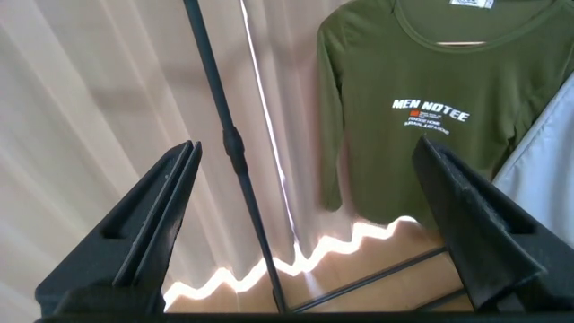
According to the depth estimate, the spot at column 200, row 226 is 37 inches from the camera.
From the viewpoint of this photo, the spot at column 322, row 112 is 25 inches away.
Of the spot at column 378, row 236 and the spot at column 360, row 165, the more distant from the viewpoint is the spot at column 378, row 236.
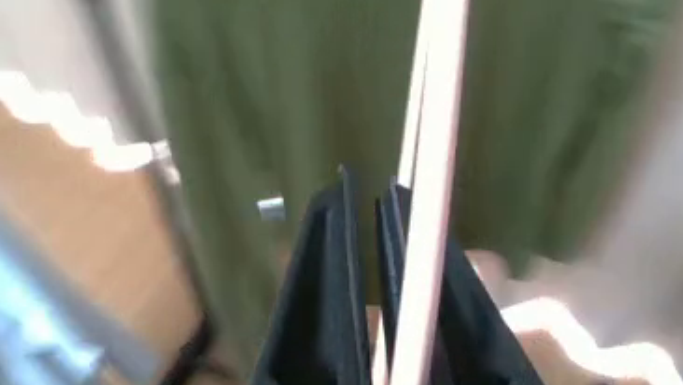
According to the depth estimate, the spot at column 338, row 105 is 18 inches from the camera.
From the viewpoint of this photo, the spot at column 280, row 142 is 18 inches away.
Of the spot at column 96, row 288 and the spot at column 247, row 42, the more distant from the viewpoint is the spot at column 96, row 288.
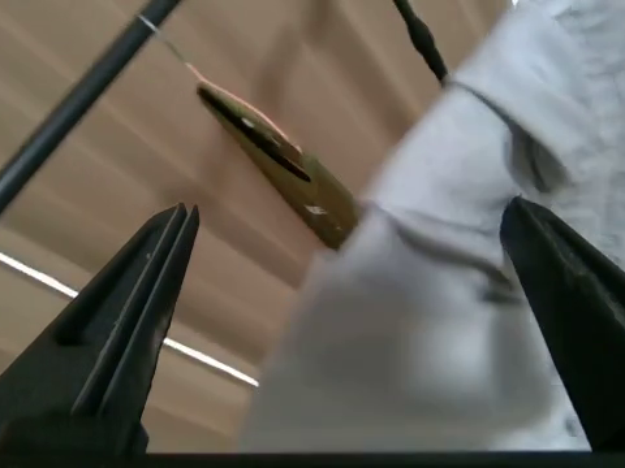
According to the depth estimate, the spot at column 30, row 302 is 21 inches from the camera.
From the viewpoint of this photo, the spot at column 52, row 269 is 21 inches away.
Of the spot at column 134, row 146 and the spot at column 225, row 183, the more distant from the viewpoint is the spot at column 225, row 183.
